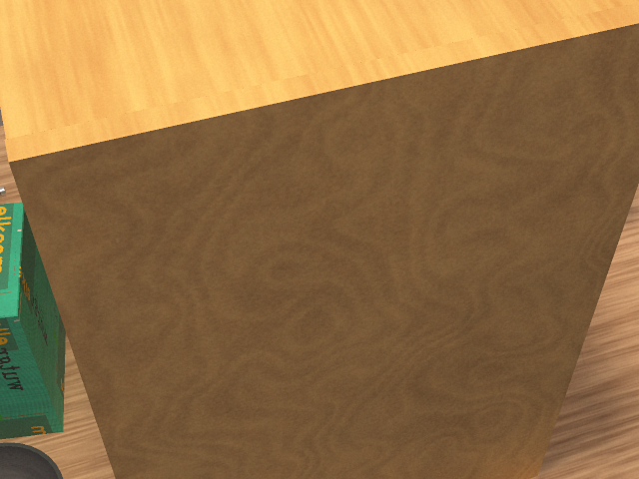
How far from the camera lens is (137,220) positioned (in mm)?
421

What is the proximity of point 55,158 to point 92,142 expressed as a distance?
1.5cm

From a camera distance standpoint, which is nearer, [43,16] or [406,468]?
[43,16]

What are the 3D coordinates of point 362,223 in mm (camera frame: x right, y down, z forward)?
(20, -8, 469)

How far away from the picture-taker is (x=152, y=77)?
40.7cm

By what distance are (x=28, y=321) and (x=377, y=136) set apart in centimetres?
36.4

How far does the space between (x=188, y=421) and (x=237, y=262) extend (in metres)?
0.13

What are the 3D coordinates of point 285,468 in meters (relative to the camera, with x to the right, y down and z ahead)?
(-0.021, 0.140, 0.625)

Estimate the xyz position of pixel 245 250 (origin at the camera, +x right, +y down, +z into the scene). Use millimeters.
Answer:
(-33, 5, 458)

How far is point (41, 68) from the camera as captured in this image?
0.41m

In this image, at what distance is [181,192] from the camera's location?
417mm

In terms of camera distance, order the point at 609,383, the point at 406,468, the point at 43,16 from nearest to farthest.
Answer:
the point at 43,16
the point at 406,468
the point at 609,383

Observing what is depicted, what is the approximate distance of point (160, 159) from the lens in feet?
1.31

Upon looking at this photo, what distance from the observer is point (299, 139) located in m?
0.42

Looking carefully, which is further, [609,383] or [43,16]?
[609,383]

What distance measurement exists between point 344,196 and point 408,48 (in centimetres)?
7.2

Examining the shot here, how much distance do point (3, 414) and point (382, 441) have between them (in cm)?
29.5

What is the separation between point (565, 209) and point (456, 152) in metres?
0.09

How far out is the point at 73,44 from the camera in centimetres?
42.1

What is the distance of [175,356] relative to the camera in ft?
1.65

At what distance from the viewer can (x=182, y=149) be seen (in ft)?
1.31

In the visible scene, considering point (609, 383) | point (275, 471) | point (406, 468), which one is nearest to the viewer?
point (275, 471)

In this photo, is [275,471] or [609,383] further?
[609,383]
